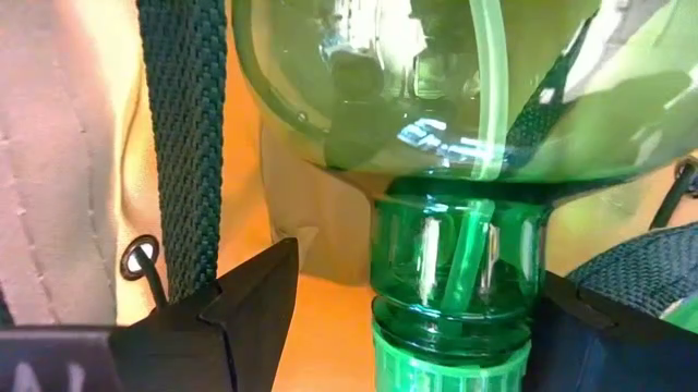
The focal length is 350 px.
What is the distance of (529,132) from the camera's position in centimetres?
6.5

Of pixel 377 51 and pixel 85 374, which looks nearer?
pixel 85 374

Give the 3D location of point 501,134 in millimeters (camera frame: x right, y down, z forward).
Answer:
(27, -12, 64)

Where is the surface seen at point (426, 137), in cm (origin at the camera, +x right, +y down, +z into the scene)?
(1.5, -1.2, 6.8)

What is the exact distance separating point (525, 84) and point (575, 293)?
0.043 meters

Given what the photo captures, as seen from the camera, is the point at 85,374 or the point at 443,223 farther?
the point at 443,223

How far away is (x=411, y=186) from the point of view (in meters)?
0.071

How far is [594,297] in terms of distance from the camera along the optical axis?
6.8cm

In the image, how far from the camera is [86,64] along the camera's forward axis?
14.9 centimetres

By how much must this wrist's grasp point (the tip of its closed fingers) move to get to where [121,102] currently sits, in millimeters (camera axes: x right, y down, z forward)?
(-113, -62, 47)

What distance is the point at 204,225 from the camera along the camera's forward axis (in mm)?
88

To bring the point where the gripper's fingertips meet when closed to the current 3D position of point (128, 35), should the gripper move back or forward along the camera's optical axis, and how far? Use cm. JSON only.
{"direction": "forward", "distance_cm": 3.8}

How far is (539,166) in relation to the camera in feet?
0.215

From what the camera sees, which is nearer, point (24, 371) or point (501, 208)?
point (24, 371)

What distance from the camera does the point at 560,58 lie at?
0.203 ft

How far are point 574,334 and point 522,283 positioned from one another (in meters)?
0.012

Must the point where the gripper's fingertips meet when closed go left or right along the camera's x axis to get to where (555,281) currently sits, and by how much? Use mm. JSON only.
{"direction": "right", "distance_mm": 34}

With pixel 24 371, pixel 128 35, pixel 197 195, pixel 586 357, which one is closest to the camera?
pixel 24 371

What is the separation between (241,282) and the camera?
0.075 meters

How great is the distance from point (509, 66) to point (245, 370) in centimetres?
7.5

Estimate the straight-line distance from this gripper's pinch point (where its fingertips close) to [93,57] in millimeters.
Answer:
150

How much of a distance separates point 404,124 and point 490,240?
2.8cm

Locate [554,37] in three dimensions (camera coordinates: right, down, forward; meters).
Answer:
(0.036, -0.028, 0.061)

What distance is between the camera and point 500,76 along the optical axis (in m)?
0.063

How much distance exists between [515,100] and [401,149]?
0.073ft

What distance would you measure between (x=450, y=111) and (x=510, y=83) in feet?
0.037

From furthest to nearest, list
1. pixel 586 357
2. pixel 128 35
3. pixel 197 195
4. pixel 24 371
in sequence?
1. pixel 128 35
2. pixel 197 195
3. pixel 586 357
4. pixel 24 371
